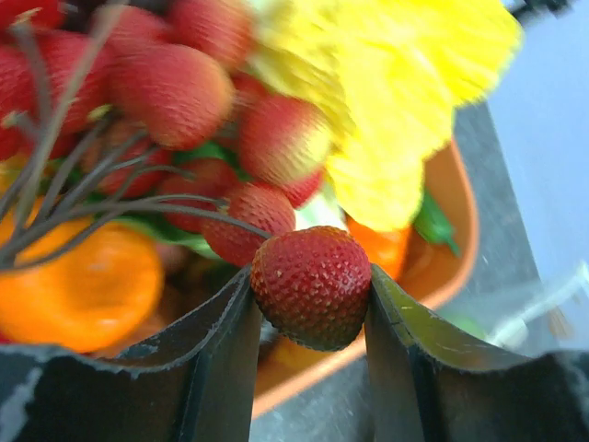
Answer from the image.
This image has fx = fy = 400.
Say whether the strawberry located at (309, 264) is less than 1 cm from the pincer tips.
No
